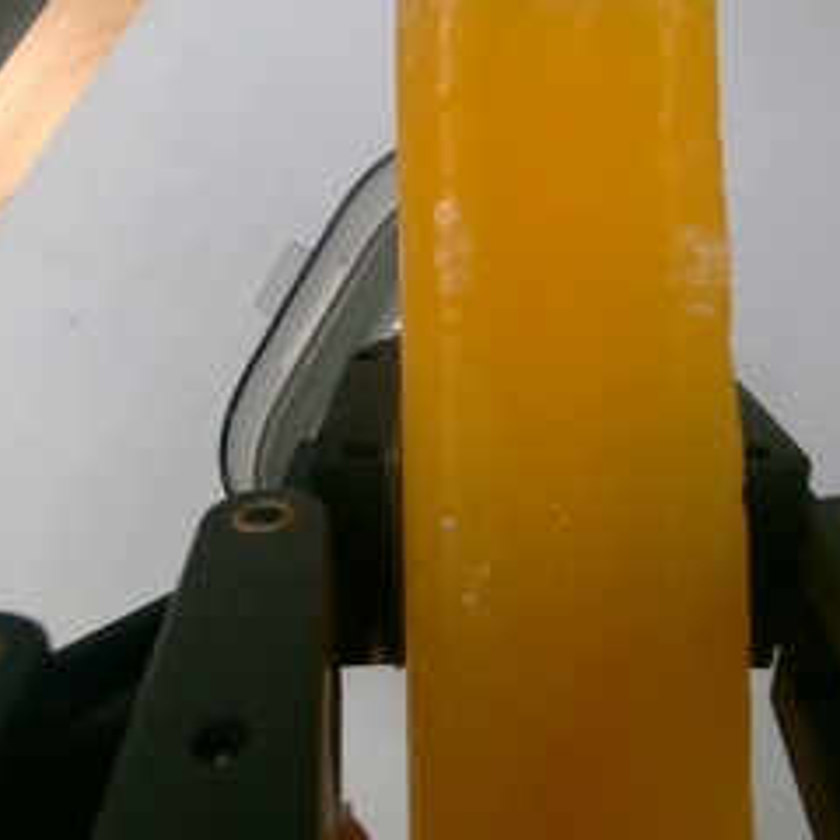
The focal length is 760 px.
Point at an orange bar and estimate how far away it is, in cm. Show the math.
Location: (575, 586)
Edges: (403, 422), (735, 417)
Size in pixels = √((735 - 403)² + (422 - 417)²) = 332 px
Real size ≈ 3.4 cm
Depth = focal length · real size / size in pixels = 760 · 3.4 / 332 = 7.8 cm
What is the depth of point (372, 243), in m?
0.230
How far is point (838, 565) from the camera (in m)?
0.070
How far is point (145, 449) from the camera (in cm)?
26.3
